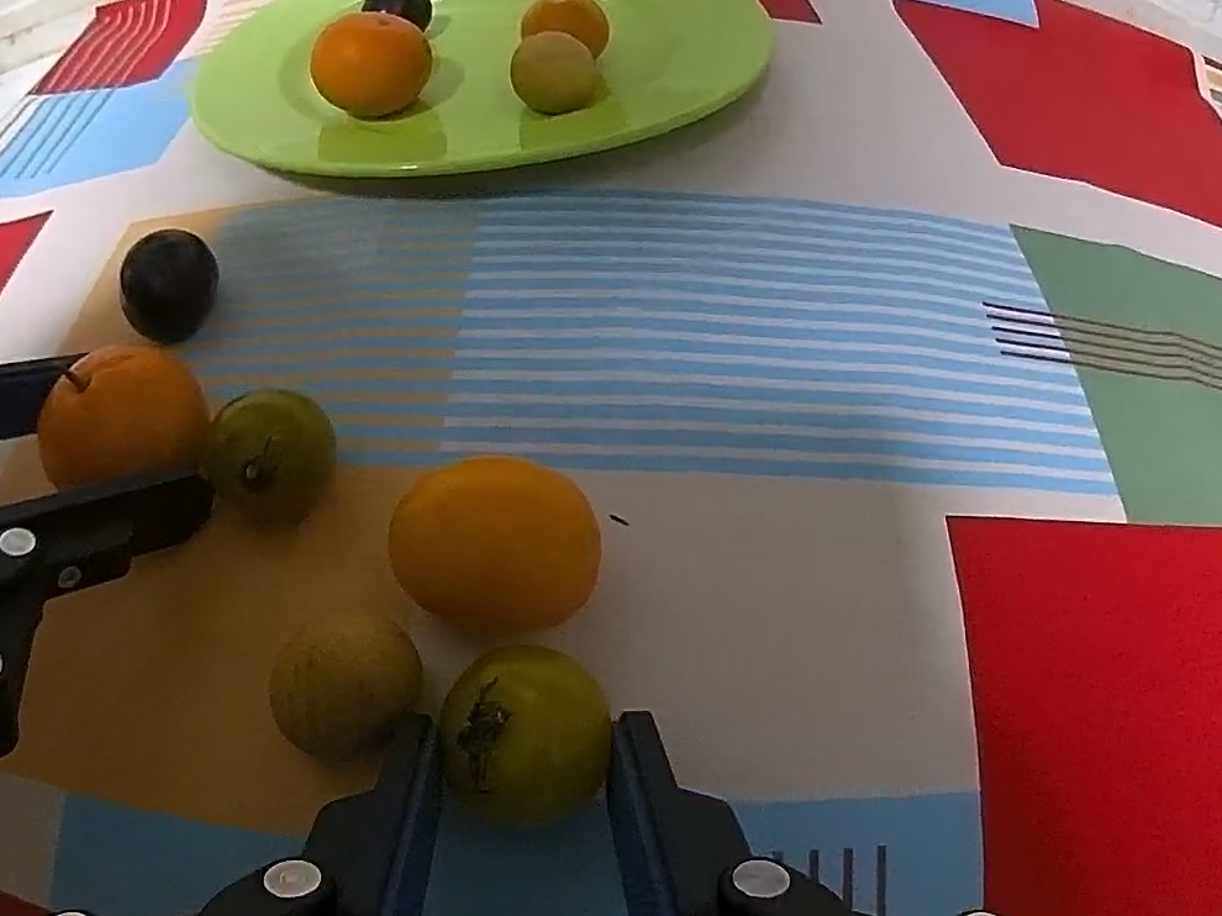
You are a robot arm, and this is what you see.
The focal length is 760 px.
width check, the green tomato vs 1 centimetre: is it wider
yes
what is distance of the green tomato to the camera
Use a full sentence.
From where the picture was taken, the green tomato is about 10.6 centimetres away.
